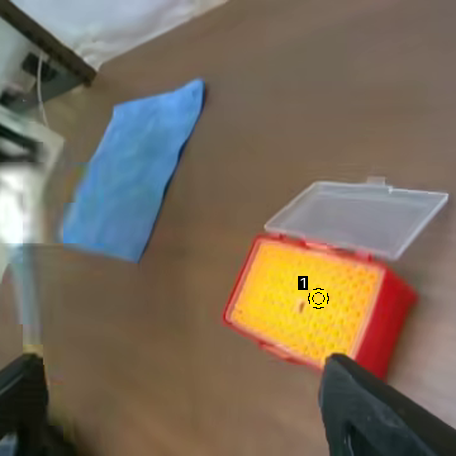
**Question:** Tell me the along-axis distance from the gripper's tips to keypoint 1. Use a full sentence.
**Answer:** The remaining forward travel before the fingers are even with keypoint 1 is 17.2 cm.

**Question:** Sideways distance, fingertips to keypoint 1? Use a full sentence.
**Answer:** To line the gripper up with keypoint 1, it needs to move 9.6 cm to the right.

